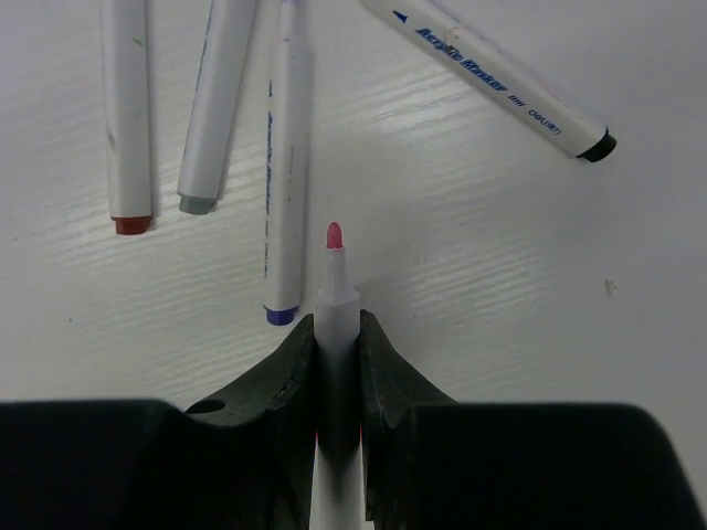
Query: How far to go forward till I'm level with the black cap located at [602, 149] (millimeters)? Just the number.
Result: 38
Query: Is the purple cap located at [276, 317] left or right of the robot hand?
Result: left
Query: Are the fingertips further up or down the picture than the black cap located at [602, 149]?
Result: down
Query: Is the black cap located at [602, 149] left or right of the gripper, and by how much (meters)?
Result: 0.085 to the right
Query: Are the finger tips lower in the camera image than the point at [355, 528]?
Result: no
